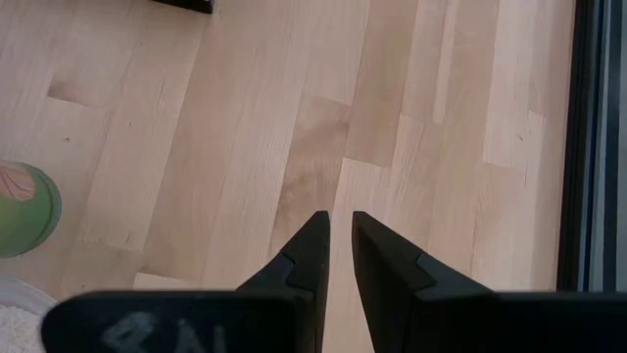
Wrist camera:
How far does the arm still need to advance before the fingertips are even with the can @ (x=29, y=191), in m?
Something like 0.088 m.
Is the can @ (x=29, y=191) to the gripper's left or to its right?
The answer is left.
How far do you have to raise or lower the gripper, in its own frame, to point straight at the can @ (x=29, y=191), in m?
Move the gripper 0.024 m down.
